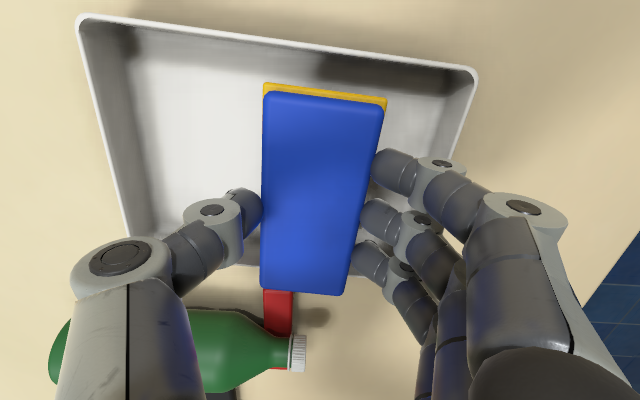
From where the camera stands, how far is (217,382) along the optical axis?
233mm

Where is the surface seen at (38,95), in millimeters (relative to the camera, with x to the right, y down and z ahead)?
(-197, -73, 190)

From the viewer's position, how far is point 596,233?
24.0cm

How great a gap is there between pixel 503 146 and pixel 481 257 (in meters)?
0.173

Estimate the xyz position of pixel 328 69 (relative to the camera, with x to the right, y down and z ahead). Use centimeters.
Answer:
(0.6, -8.6, 17.8)

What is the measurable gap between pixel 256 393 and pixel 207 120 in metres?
0.361

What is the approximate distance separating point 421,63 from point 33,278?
394 millimetres

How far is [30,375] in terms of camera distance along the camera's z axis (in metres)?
0.349

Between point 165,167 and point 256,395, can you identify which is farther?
point 256,395

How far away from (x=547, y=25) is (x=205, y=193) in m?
0.262

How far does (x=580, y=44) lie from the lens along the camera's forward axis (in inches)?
6.80

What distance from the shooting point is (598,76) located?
0.594 feet

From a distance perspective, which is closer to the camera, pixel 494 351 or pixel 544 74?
pixel 494 351

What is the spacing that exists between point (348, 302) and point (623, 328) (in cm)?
235.4

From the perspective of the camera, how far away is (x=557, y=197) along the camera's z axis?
22.4 centimetres

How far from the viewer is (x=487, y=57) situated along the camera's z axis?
0.176 m

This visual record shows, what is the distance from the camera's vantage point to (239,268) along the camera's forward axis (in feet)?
0.860

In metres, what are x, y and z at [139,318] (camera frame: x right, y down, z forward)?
(-0.049, 0.032, 0.073)

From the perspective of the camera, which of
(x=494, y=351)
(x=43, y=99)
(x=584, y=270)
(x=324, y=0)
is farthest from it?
(x=584, y=270)

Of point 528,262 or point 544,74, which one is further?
point 544,74

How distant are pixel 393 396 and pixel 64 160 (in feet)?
1.471

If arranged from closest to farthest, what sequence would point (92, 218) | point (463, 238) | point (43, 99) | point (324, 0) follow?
point (463, 238) < point (324, 0) < point (43, 99) < point (92, 218)

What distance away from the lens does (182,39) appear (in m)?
0.170
